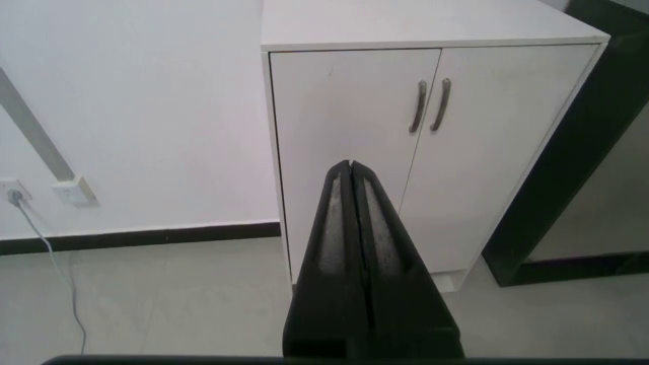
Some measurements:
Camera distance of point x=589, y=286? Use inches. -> around 45 inches
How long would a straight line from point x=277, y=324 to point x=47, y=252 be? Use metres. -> around 0.85 metres
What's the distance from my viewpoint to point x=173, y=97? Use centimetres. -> around 82 centimetres
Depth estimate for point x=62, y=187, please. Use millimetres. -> around 934 millimetres
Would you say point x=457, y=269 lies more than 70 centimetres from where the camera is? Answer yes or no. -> yes
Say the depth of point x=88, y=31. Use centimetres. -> around 70 centimetres
